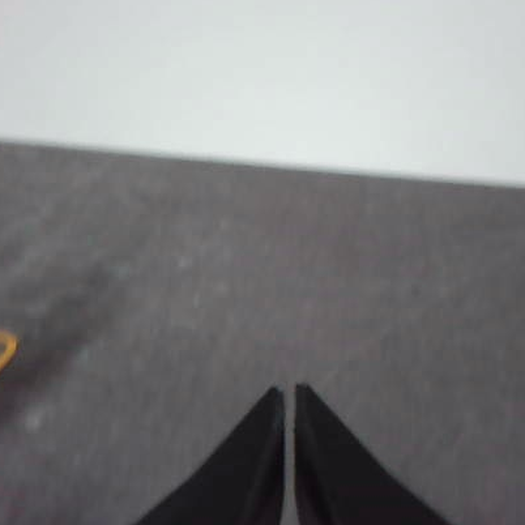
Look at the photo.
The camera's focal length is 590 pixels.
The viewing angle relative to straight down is 62°.
